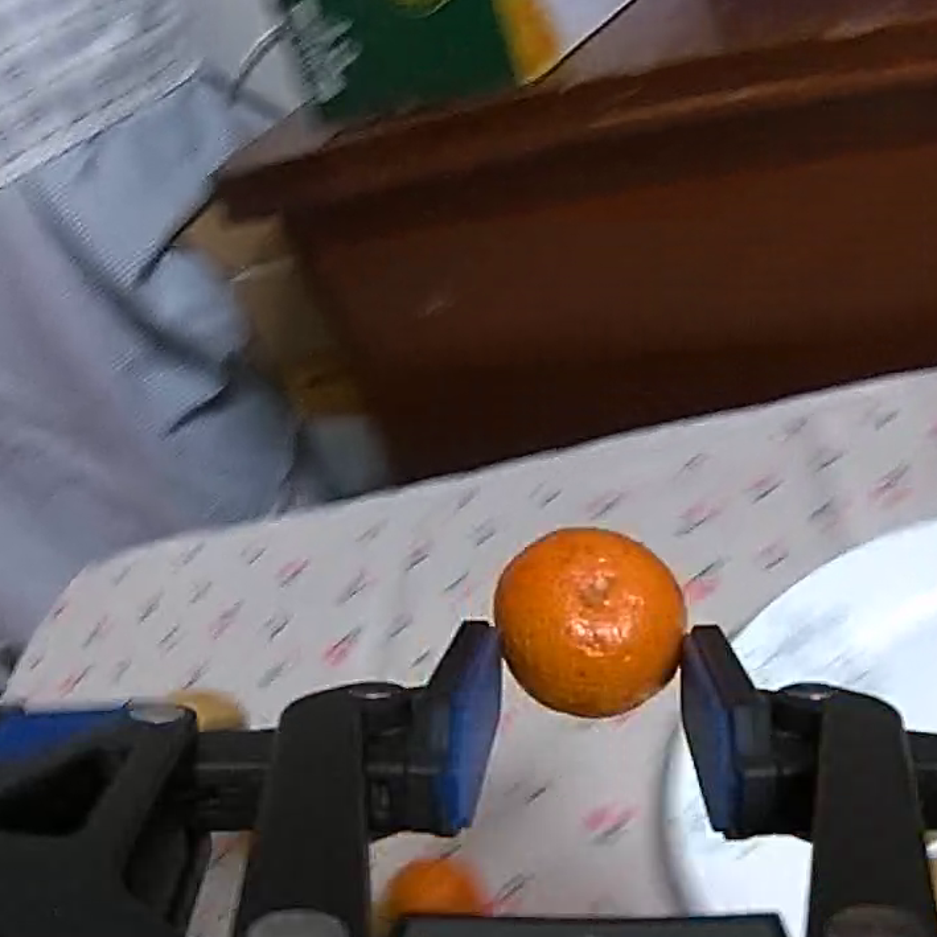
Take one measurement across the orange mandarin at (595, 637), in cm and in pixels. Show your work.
Physical span ≈ 2.9 cm
Opposite edges: (570, 529), (614, 716)
Apparent span = √((614 − 570)² + (716 − 529)²) = 192 px
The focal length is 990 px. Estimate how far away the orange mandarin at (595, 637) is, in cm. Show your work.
Distance from the camera = focal length × physical span / apparent span = 990 × 2.9 / 192 = 15.0 cm
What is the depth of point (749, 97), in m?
0.38
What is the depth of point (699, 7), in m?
0.46
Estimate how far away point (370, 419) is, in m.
0.56
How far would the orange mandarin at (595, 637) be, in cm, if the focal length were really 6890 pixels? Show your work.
Distance from the camera = focal length × physical span / apparent span = 6890 × 2.9 / 192 = 104.1 cm
